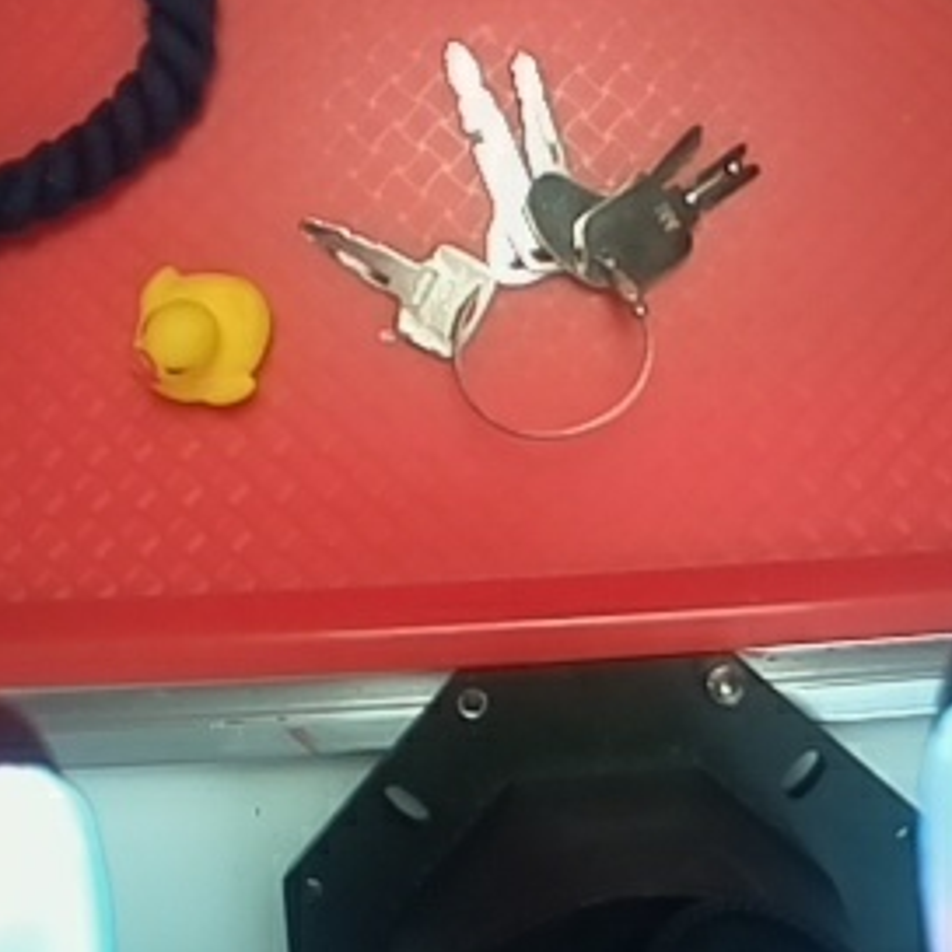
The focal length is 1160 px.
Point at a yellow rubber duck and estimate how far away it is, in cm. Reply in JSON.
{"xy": [204, 323], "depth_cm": 26.0}
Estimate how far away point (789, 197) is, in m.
0.284
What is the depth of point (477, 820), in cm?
25.0
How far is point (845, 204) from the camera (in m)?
0.284
